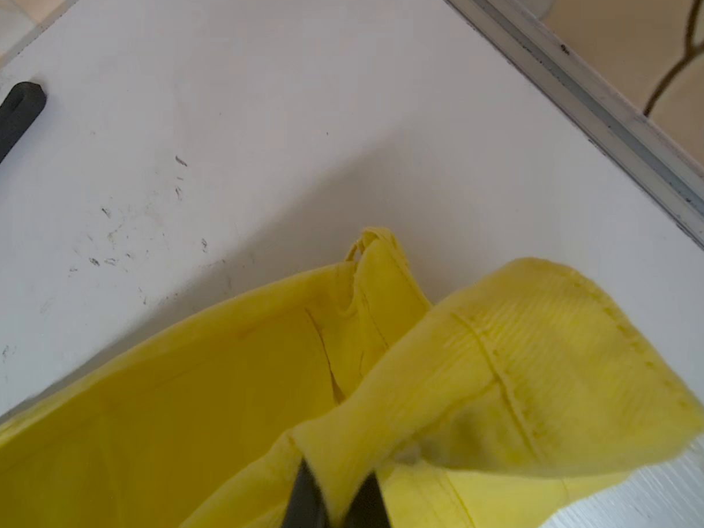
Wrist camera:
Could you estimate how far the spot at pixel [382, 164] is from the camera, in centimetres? around 26.6 cm
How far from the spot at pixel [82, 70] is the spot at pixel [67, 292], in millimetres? around 182 mm
